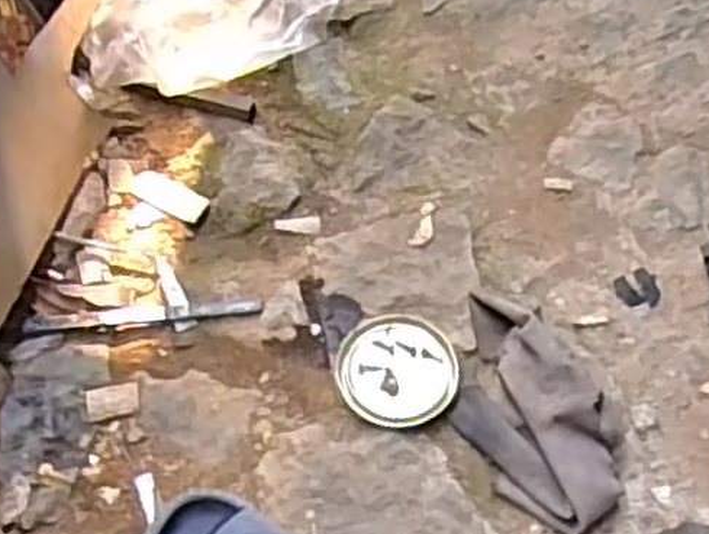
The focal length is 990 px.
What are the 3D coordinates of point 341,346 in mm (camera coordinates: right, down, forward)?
(-12, 71, 892)

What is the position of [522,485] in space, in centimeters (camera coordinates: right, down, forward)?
(13.9, 18.0, 82.8)

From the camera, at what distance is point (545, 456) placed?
2.671ft

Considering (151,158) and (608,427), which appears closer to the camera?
(608,427)

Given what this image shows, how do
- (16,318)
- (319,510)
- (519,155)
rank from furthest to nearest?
(519,155) → (16,318) → (319,510)

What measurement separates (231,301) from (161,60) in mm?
264

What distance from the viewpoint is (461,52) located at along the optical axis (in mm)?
1071

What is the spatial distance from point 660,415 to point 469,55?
43.0 cm

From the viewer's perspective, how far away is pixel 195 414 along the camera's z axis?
874 millimetres

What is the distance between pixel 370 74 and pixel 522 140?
176 mm

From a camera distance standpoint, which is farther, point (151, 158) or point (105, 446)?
point (151, 158)

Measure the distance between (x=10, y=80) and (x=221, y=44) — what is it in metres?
0.24

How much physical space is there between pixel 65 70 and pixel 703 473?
689mm

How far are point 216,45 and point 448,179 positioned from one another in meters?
0.28

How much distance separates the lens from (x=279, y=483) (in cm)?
83.3

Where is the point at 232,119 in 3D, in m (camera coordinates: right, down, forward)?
(-0.127, -0.153, 1.028)

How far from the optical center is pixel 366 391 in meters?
0.87

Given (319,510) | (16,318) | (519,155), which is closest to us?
(319,510)

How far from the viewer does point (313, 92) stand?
1.04 metres

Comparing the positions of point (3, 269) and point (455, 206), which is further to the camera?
point (455, 206)

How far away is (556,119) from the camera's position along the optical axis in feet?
3.38

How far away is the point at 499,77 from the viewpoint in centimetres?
105.3

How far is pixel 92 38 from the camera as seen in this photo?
1002mm
